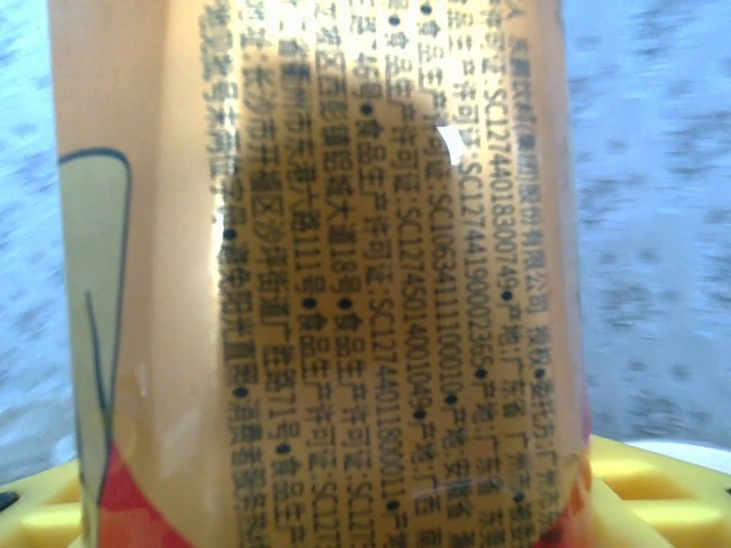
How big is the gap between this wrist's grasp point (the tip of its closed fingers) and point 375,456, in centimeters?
4.0

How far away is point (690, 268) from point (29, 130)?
1.990 feet

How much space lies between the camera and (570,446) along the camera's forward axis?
0.060 meters

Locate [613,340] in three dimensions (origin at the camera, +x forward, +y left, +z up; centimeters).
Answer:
(36.7, -20.4, -5.5)

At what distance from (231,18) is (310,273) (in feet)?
0.107

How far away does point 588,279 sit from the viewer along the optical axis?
0.381m

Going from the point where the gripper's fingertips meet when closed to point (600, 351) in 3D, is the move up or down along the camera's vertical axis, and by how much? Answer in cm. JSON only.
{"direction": "down", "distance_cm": 3.0}

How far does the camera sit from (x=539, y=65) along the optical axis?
61mm

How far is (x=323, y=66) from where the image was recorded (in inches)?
2.20

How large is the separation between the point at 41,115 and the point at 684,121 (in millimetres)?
569

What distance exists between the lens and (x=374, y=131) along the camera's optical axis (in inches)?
2.23

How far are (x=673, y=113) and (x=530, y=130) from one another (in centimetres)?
31.3

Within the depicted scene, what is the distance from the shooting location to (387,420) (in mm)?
56

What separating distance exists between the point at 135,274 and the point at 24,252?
588 mm

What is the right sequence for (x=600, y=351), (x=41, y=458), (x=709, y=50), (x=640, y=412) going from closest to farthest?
(x=709, y=50) < (x=640, y=412) < (x=600, y=351) < (x=41, y=458)

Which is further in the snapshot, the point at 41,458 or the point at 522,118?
the point at 41,458

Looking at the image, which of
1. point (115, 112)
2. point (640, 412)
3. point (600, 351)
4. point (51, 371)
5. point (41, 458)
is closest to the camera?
point (115, 112)

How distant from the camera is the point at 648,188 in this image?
12.63 inches

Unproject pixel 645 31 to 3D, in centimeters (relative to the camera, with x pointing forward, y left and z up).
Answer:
(30.5, -19.3, 16.8)

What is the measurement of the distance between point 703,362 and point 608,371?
0.080m

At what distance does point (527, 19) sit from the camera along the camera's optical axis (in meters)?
0.061

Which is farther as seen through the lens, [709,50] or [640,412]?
[640,412]

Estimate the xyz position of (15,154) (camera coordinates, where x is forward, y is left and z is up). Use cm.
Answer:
(46.0, 36.7, 12.5)

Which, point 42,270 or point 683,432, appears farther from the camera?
point 42,270

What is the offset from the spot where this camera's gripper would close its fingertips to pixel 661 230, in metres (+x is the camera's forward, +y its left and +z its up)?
(0.223, -0.210, 0.067)

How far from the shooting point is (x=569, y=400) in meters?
0.060

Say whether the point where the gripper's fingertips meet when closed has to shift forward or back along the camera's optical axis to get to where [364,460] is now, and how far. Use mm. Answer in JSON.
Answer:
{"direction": "back", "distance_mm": 38}
